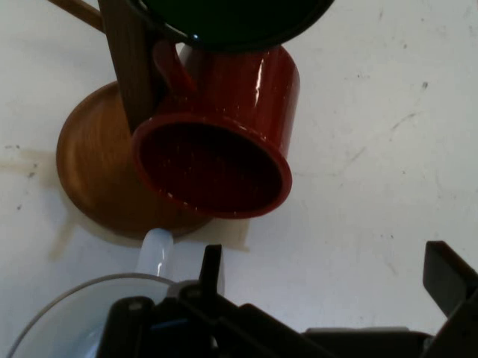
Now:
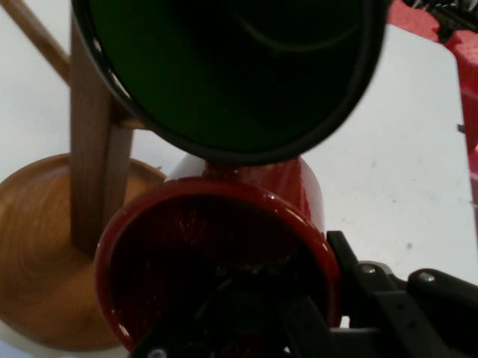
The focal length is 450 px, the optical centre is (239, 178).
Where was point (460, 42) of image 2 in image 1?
out of view
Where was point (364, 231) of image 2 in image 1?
[380, 81]
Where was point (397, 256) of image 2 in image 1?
[414, 97]
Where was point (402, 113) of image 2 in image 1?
out of view
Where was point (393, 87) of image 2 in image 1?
out of view
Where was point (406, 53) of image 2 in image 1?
out of view
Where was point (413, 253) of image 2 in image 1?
[428, 90]
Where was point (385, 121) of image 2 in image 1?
out of view
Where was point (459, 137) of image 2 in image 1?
out of view
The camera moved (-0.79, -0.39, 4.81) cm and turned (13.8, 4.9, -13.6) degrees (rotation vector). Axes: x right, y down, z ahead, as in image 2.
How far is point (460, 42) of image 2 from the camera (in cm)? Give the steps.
Same point in image 1: out of view, so can't triangulate
Depth by eye ≈ 81.4 cm
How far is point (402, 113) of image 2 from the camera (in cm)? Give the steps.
Same point in image 1: out of view, so can't triangulate
Depth by eye ≈ 52.2 cm
